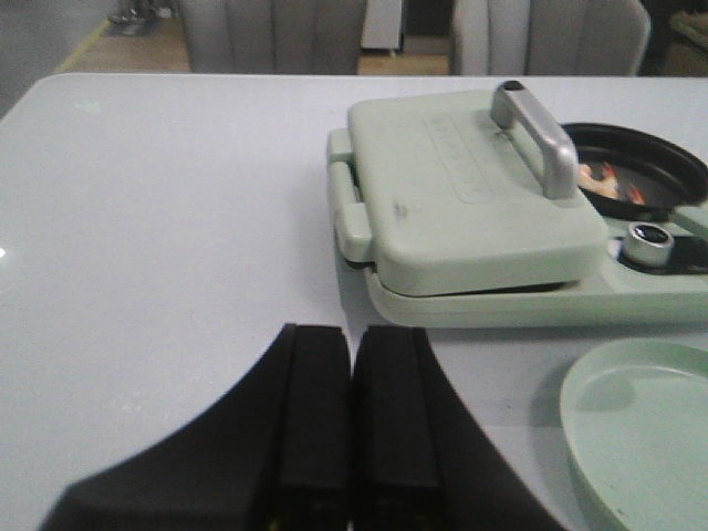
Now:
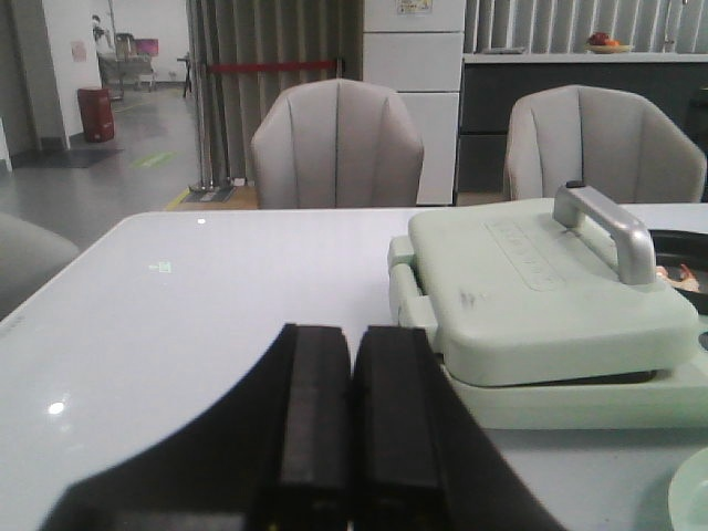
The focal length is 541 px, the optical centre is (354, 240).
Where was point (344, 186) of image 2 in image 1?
[282, 32]
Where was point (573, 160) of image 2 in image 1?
[522, 16]
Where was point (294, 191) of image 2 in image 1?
[227, 36]
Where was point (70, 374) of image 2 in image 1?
[3, 273]
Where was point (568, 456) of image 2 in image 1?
[480, 347]
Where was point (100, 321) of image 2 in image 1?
[26, 211]
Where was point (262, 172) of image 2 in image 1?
[190, 13]
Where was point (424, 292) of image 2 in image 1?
[360, 196]
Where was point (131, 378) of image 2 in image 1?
[68, 277]
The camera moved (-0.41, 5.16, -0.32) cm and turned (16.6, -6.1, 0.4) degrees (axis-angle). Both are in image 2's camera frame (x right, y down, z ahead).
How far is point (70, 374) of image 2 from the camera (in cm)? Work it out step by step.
Match in image 1: (3, 273)
Lens distortion: small
Without the rotation = (3, 273) rotated by (-16.6, 6.1, -0.4) degrees = (63, 433)
Shift in y = 433 − 374 = 59 px
Pixels from centre = 433 − 240 = 193 px
Depth = (focal length × move down − pixels from centre × move ahead) / shift = (541 × 5.16 − 193 × (-0.32)) / 59 = (2791.56 − (-61.76)) / 59 = 2853.32 / 59 = 48.4 cm
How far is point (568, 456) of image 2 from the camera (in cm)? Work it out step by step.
Match in image 1: (480, 347)
Lens distortion: small
Without the rotation = (480, 347) rotated by (-16.6, 6.1, -0.4) degrees = (562, 531)
Shift in y = 531 − 456 = 75 px
Pixels from centre = 531 − 240 = 291 px
Depth = (focal length × move down − pixels from centre × move ahead) / shift = (541 × 5.16 − 291 × (-0.32)) / 75 = (2791.56 − (-93.12)) / 75 = 2884.68 / 75 = 38.5 cm
